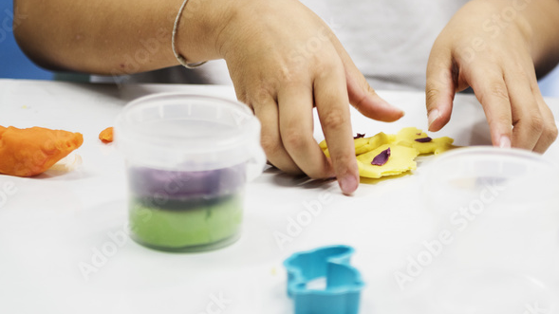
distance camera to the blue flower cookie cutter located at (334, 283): 56.5 cm.
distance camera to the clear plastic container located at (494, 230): 56.9 cm.
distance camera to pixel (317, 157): 65.5 cm.
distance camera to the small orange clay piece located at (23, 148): 64.8 cm.
